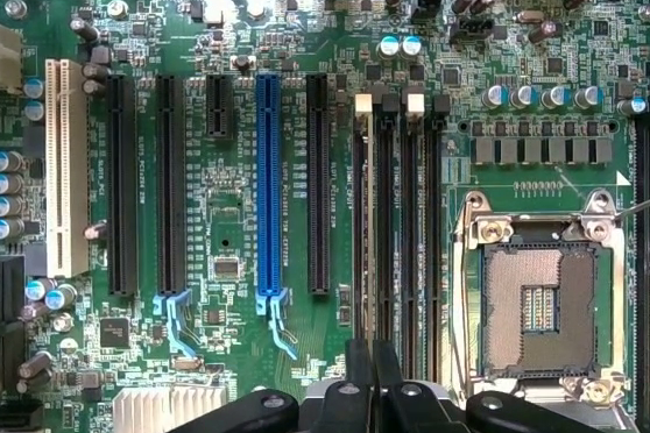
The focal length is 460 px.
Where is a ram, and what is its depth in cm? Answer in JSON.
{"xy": [367, 236], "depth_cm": 19.3}
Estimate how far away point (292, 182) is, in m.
0.20
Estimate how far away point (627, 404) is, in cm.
20.1
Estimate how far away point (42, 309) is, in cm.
18.6
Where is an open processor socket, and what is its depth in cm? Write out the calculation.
Position in the image: (539, 300)
Edges: (451, 298), (624, 298)
Span in pixels = 624 − 451 = 173 px
True span ≈ 7.8 cm
Distance = focal length × true span ÷ span in pixels = 460 × 7.8 ÷ 173 = 20.7 cm
